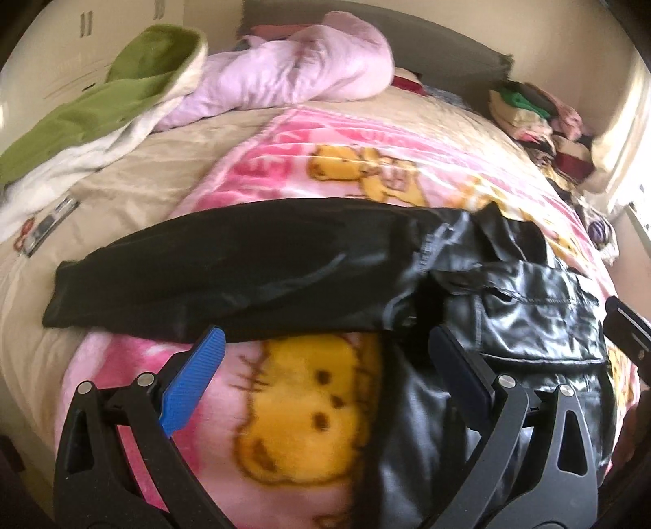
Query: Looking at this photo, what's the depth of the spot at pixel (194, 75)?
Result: around 42.5cm
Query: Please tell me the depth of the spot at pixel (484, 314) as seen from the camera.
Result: around 20.5cm
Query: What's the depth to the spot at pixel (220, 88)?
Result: around 48.9cm
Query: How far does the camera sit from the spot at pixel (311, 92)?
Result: around 64.2cm
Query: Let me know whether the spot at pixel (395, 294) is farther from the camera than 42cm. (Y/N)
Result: N
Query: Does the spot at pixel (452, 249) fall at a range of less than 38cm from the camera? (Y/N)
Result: Y
